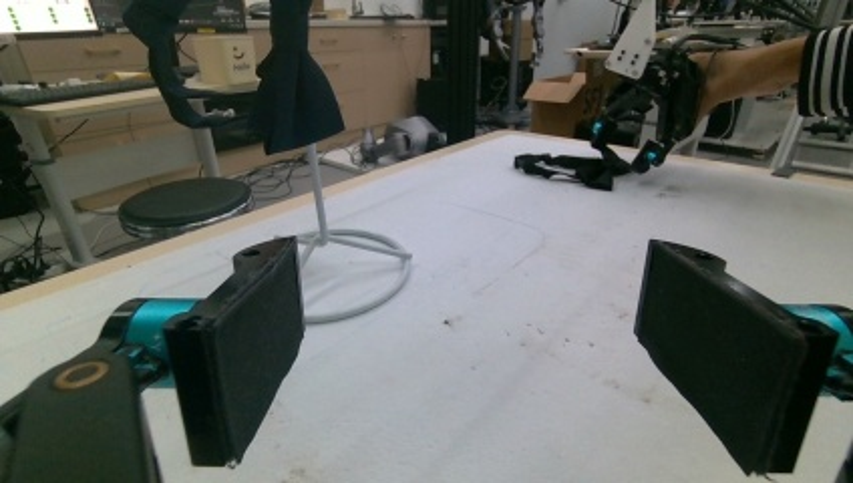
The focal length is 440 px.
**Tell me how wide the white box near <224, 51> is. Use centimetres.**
18.3cm

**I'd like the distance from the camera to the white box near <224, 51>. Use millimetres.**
1400mm

